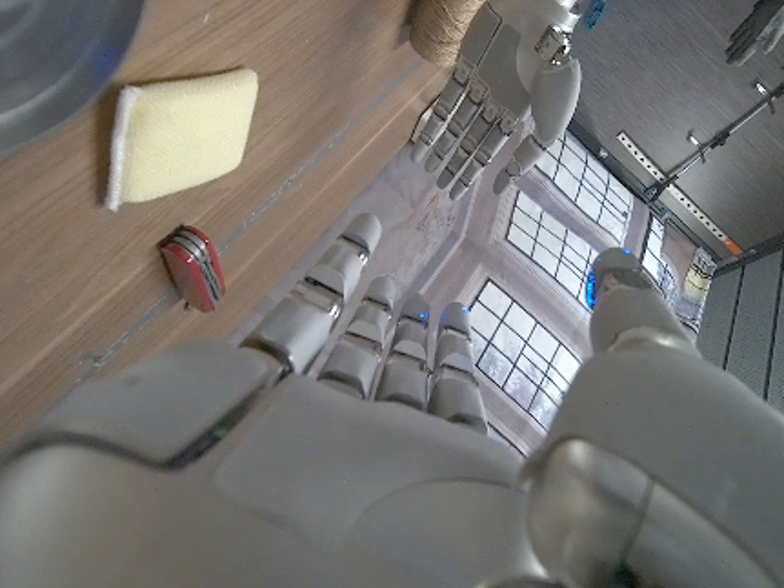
How wide does the yellow sponge measure?
(A) 0.115 m (B) 0.202 m (C) 0.065 m (D) 0.355 m

C

Longest visible extent of the yellow sponge?
(A) 0.043 m (B) 0.009 m (C) 0.020 m (D) 0.094 m

D

